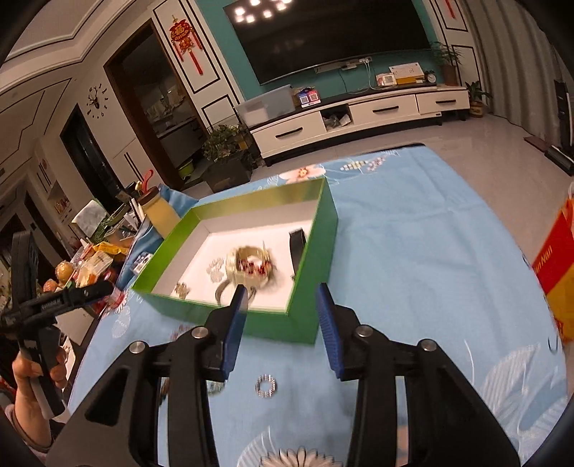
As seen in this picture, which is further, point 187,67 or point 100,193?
point 100,193

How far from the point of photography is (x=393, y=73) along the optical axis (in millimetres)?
1415

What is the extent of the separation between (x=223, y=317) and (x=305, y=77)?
2.114 m

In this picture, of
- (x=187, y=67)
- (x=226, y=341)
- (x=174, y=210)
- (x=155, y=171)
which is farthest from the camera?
(x=155, y=171)

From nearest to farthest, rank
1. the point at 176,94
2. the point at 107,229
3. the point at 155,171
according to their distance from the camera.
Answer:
the point at 107,229 → the point at 155,171 → the point at 176,94

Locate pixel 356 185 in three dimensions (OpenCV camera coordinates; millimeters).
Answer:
(133, -90, 386)

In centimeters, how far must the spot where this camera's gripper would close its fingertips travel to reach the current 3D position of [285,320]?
4.9

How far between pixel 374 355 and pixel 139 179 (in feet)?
10.614

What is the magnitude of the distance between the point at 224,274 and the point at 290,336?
17.8 cm

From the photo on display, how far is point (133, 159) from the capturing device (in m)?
2.285

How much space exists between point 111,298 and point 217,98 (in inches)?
80.19

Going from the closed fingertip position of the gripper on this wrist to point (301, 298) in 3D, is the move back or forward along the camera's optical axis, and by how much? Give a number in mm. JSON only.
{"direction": "forward", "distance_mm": 51}

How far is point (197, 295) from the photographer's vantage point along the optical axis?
0.320m

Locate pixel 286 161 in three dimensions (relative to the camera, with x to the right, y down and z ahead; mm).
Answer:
(20, -636, 1886)

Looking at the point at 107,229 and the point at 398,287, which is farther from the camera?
the point at 107,229

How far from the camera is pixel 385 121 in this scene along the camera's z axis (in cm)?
151.5

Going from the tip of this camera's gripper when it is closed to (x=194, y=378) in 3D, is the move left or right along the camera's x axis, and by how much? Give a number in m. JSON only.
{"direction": "left", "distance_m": 0.029}

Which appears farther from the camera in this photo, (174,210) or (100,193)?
(100,193)

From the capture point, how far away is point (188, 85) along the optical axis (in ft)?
5.513

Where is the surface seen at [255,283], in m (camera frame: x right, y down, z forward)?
(-0.036, 0.062, 0.273)

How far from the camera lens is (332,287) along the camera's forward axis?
0.245 m

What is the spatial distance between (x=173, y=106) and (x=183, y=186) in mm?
1957

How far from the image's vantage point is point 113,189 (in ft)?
9.383

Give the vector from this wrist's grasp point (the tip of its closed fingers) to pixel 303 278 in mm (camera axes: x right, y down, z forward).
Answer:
(16, 2, 59)

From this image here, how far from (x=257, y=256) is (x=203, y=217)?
173mm

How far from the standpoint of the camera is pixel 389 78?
1428 mm

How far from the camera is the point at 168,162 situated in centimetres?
252.8
